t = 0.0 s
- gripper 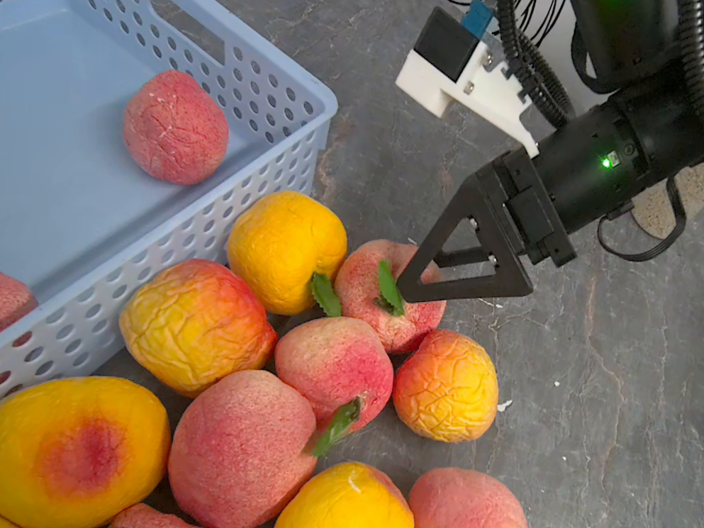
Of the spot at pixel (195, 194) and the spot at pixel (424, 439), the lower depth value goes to the spot at pixel (424, 439).
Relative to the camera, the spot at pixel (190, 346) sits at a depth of 10.4 in.
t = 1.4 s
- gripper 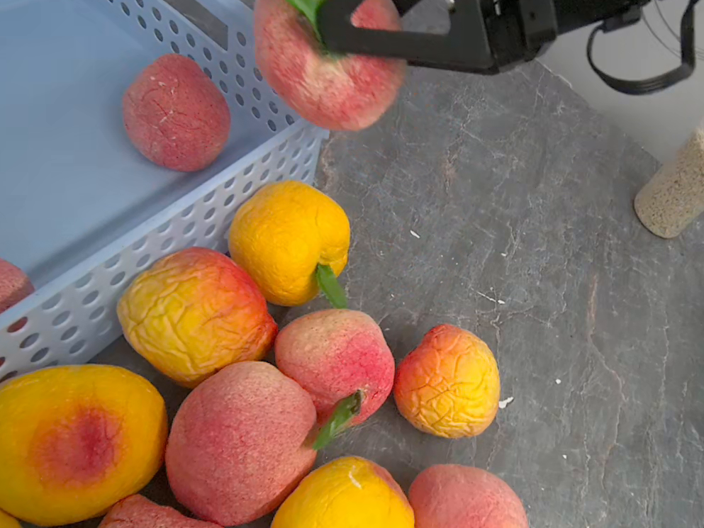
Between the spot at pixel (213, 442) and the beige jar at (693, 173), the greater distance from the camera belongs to the beige jar at (693, 173).
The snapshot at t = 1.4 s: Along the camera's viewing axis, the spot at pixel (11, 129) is 15.1 in out.
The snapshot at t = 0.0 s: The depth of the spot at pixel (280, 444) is 9.3 in.
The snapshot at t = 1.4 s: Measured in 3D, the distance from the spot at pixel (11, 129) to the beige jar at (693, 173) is 21.2 in.
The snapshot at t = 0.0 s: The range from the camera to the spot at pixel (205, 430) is 9.3 in.
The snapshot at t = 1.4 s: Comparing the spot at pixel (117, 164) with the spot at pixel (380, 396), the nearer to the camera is the spot at pixel (380, 396).
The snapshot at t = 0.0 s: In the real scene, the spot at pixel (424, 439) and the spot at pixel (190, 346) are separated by 6.1 in, point to point.
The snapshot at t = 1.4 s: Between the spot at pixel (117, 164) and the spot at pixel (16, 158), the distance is 2.0 in.
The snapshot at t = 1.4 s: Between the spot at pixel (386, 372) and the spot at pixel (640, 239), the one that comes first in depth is the spot at pixel (386, 372).
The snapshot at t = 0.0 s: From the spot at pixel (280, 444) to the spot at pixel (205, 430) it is 1.3 in.
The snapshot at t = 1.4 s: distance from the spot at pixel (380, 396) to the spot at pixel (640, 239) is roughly 14.0 in
